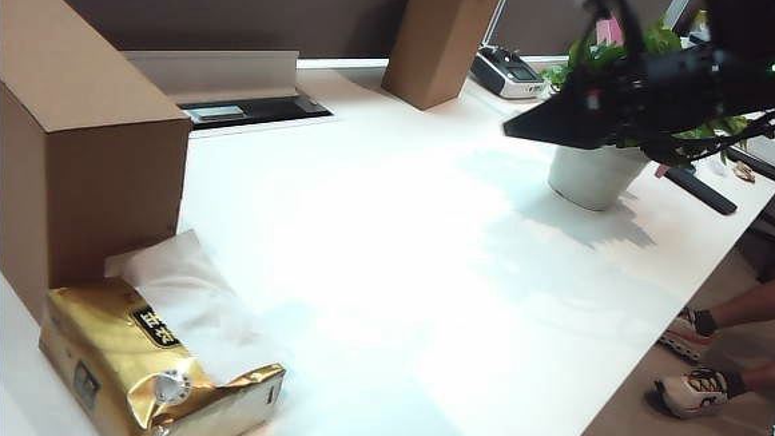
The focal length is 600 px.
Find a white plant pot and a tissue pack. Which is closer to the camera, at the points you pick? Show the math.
White plant pot: pixel (591, 177), depth: about 95.4 cm
Tissue pack: pixel (146, 393), depth: about 36.7 cm
Comparison: 36.7 < 95.4
Closer: tissue pack
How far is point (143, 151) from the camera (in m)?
0.396
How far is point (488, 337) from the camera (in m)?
0.630
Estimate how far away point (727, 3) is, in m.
0.407
